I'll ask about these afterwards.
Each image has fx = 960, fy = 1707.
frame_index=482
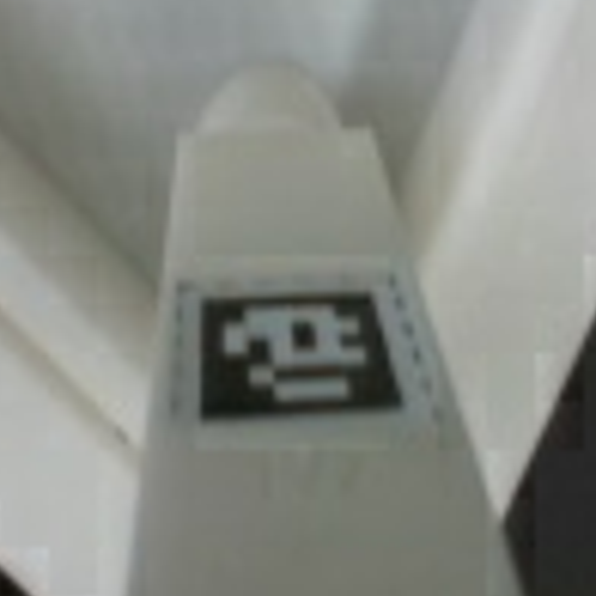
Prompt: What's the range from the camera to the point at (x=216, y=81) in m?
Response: That's 0.18 meters.

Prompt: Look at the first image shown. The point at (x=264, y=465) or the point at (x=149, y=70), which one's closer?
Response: The point at (x=264, y=465) is in front.

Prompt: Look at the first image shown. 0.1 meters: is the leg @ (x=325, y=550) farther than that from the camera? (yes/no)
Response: No

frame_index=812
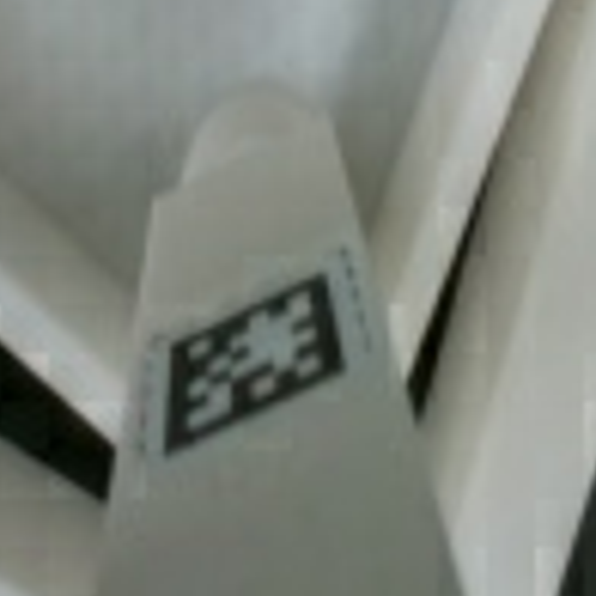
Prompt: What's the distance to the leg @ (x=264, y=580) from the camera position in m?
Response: Roughly 0.08 meters.

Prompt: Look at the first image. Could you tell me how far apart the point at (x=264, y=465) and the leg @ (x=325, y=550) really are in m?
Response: Looks like 0.01 meters.

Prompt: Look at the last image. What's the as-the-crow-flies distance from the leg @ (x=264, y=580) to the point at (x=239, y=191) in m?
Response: I'd say 0.06 meters.

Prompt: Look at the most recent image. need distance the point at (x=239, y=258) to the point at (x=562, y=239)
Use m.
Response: Roughly 0.07 meters.

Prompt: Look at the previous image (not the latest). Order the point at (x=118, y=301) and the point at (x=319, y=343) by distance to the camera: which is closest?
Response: Closer: the point at (x=319, y=343)

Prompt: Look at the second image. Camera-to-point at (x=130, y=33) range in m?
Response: Maybe 0.18 meters.

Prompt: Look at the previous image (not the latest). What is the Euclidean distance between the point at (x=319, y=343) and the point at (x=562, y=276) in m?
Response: Somewhere around 0.07 meters.

